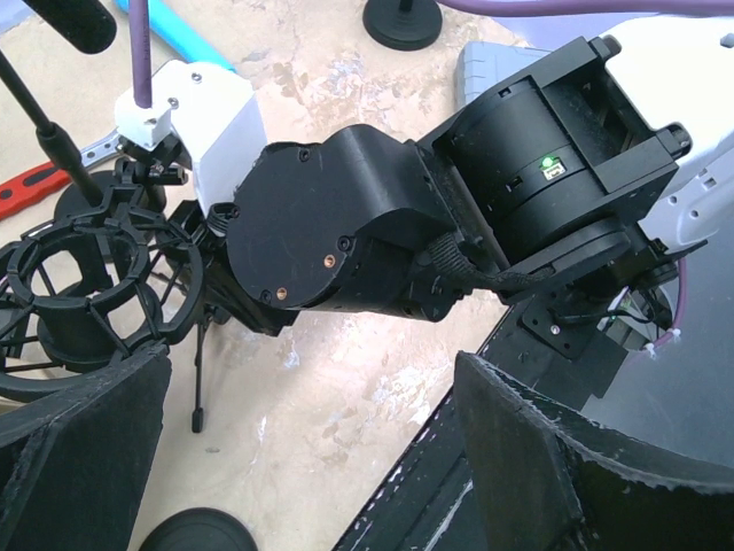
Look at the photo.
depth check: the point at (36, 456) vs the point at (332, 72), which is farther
The point at (332, 72)
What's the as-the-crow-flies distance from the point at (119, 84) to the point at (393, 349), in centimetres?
46.5 centimetres
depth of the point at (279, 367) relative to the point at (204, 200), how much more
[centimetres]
25.4 centimetres
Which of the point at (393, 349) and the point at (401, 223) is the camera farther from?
The point at (393, 349)
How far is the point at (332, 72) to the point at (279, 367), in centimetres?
38.9 centimetres
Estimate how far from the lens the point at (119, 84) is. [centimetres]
59.3 centimetres
